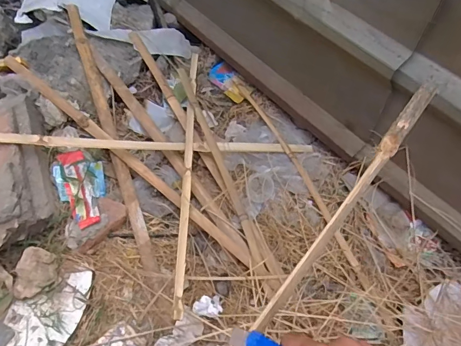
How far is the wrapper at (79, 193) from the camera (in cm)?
88.1
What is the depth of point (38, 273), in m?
0.758
